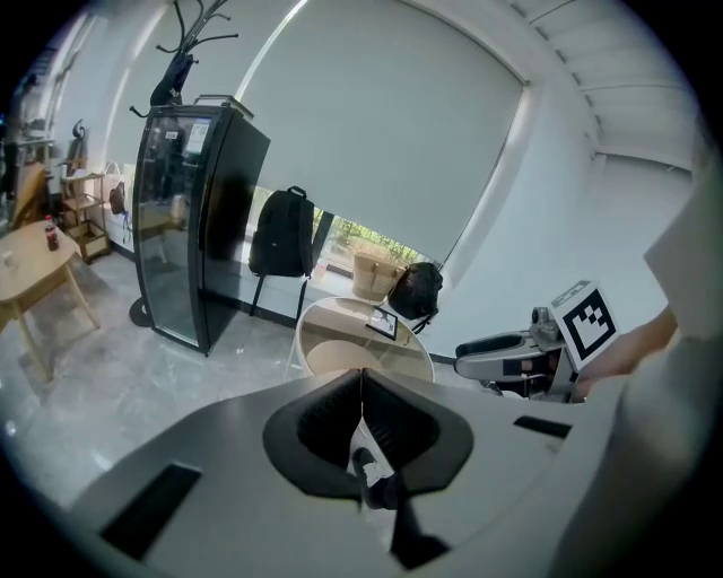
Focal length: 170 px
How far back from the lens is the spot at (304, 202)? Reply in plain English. Depth: 96.5 centimetres.
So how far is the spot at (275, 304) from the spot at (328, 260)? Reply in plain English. ~55.1 centimetres
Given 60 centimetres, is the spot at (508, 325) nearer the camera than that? nope
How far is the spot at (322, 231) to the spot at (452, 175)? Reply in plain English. Just about 101.1 centimetres.
